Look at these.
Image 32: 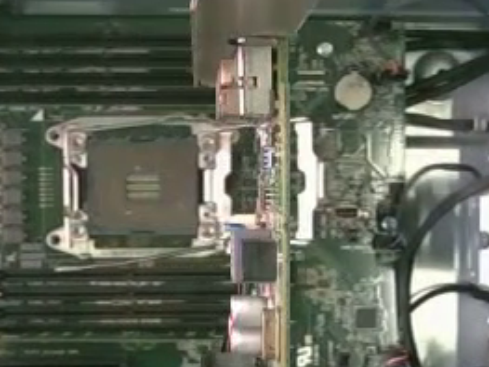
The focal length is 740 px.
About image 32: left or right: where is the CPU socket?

left

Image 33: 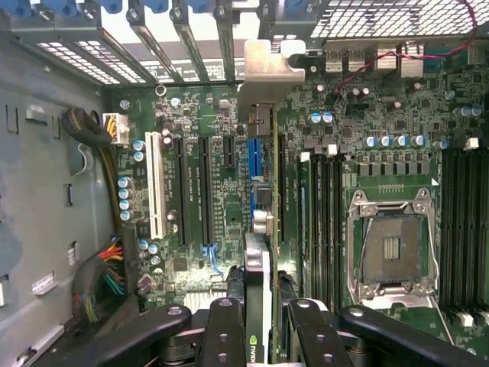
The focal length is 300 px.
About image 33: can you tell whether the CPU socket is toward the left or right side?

right

